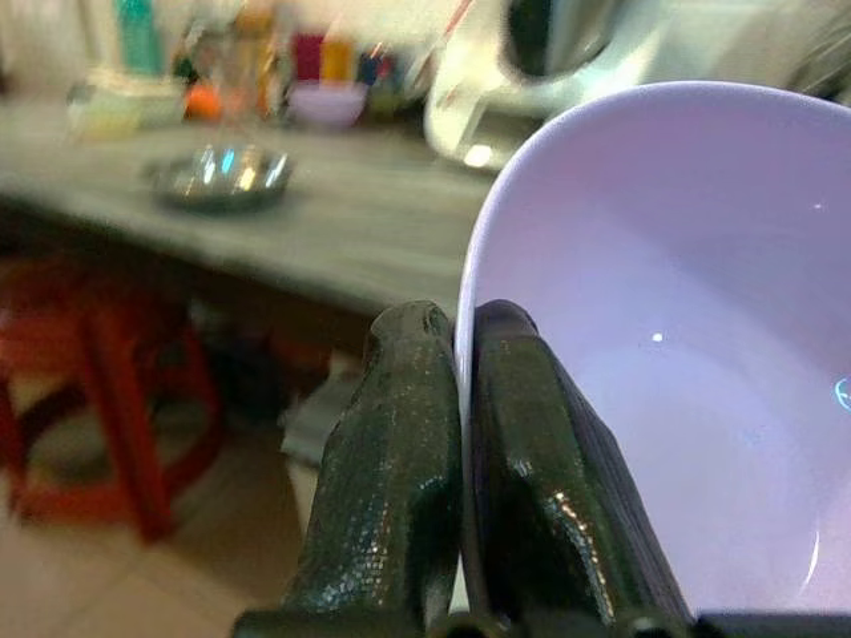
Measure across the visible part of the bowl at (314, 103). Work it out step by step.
Actual size ≈ 12.9 cm
Endpoints: (288, 102), (363, 107)
Size in the image = √((363 − 288)² + (107 − 102)²) = 75 px
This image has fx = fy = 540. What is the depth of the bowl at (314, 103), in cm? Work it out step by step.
Depth = focal length × actual size ÷ size in the image = 540 × 12.9 ÷ 75 = 92.9 cm
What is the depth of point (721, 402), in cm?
13.5
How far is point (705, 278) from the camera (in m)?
0.14
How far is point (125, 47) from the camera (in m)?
1.10
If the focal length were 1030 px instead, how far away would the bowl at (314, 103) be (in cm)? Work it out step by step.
Depth = focal length × actual size ÷ size in the image = 1030 × 12.9 ÷ 75 = 177.2 cm
